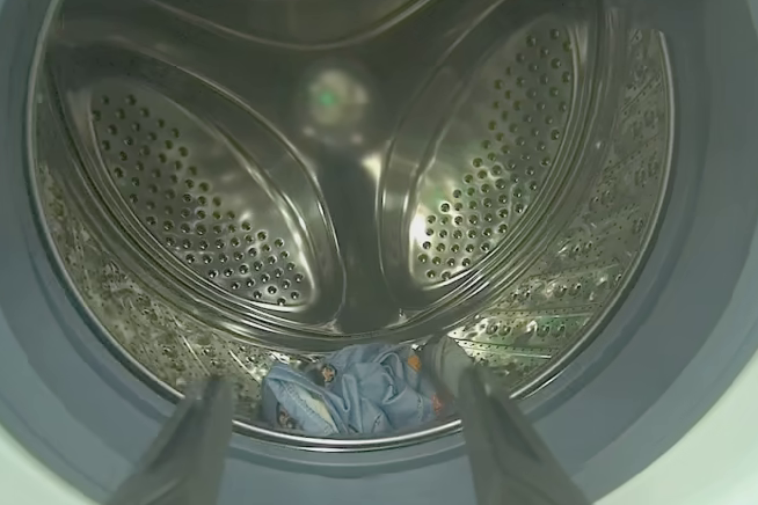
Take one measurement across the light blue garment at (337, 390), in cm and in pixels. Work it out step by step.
Actual span ≈ 12.6 cm
Edge pixels: (262, 394), (431, 386)
Span in the image = √((431 − 262)² + (394 − 386)²) = 169 px
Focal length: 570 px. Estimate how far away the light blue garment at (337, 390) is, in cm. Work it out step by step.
Distance = focal length × actual span / span in the image = 570 × 12.6 / 169 = 42.5 cm
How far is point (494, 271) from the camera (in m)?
0.607
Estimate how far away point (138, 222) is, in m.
0.550
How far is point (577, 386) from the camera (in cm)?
30.4
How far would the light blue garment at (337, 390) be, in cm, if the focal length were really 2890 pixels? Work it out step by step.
Distance = focal length × actual span / span in the image = 2890 × 12.6 / 169 = 215.5 cm
